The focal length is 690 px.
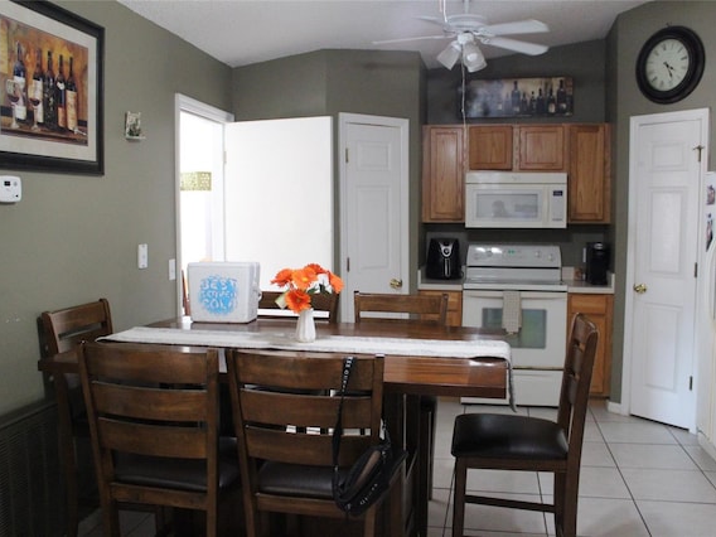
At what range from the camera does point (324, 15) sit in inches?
154

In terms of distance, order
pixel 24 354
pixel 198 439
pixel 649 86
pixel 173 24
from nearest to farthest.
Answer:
pixel 198 439 < pixel 24 354 < pixel 173 24 < pixel 649 86

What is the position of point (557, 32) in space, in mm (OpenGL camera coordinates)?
(1424, 1684, -4889)

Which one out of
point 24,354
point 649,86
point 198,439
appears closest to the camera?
point 198,439

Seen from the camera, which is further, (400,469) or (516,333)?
(516,333)

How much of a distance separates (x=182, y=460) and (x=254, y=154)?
2.63 meters

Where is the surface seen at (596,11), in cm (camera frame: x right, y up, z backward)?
(156, 167, -447)

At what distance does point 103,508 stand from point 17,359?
2.45ft

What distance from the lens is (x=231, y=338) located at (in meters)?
2.77

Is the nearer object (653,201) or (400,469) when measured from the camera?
(400,469)

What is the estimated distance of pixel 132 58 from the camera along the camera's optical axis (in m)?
3.36

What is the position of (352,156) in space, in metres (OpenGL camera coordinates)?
(-0.04, 0.76, -4.67)

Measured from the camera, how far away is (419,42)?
465 centimetres

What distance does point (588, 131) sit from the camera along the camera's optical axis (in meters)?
4.97

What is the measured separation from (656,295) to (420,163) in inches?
74.4

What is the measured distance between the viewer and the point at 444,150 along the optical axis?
517cm

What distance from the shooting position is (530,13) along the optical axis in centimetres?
437

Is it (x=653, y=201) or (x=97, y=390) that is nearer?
(x=97, y=390)

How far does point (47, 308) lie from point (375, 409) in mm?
1533

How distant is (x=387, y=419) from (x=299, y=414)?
19.3 inches

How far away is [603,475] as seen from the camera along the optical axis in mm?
3607

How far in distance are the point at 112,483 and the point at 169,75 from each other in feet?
7.64

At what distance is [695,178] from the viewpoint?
4.19 m
